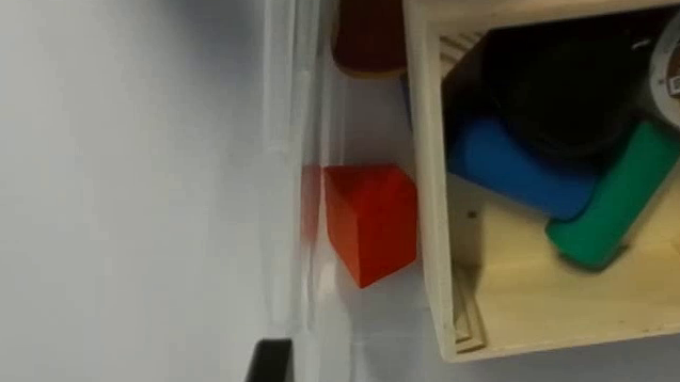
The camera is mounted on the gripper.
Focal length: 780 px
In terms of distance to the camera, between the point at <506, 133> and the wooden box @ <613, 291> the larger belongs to the wooden box @ <613, 291>.
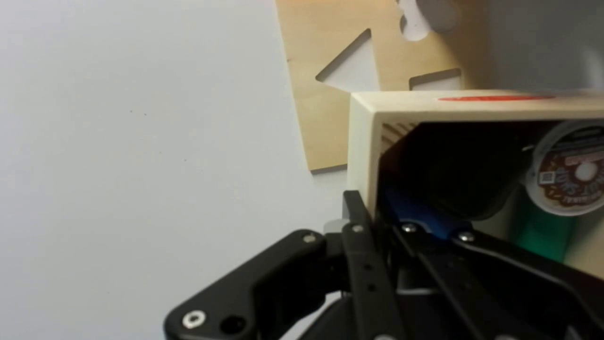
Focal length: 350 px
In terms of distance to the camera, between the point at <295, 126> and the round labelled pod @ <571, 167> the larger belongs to the point at <295, 126>.
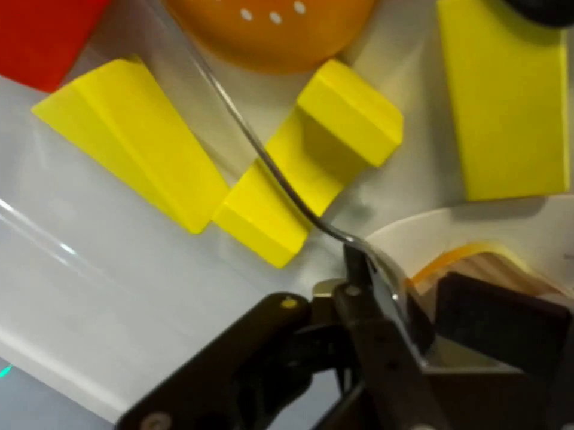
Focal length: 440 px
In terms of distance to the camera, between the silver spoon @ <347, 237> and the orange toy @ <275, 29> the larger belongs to the silver spoon.
